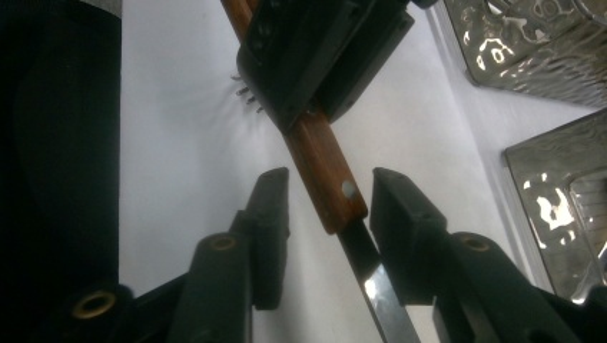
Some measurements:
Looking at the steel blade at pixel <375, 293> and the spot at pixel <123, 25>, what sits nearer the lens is the steel blade at pixel <375, 293>.
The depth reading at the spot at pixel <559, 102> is 0.307 metres.
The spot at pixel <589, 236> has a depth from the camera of 0.184 metres.
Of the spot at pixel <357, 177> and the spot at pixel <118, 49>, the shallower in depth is the spot at pixel <118, 49>.
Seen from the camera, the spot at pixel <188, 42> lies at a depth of 0.145 metres.
